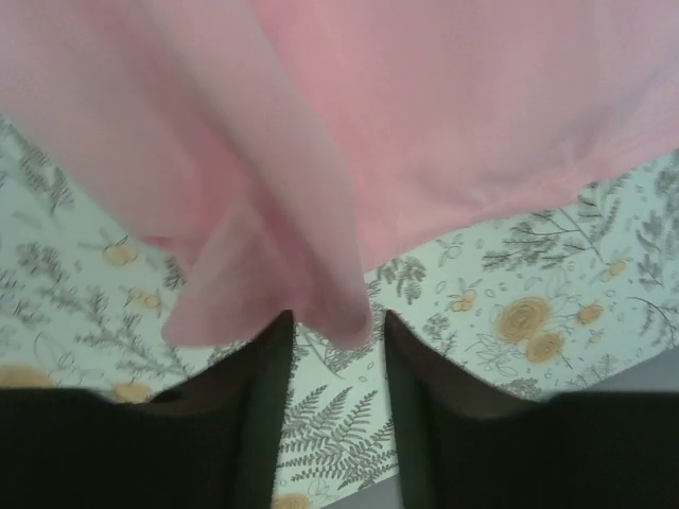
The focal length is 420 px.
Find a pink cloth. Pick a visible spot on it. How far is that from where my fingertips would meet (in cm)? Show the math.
Where the fingertips would meet: pixel (335, 312), depth ≈ 14.9 cm
Pink cloth: pixel (237, 127), depth ≈ 16.5 cm
Forward = object depth − fingertip depth = 16.5 − 14.9 = 1.6 cm
Right of the fingertips ≈ -4.0 cm
Down from the fingertips ≈ -7.1 cm
Total distance = √(forward² + right² + down²) = √(1.6² + (-4.0)² + (-7.1)²) = 8.3 cm
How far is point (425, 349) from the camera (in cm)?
11.2
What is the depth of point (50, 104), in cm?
15.4
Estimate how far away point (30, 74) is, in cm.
14.9
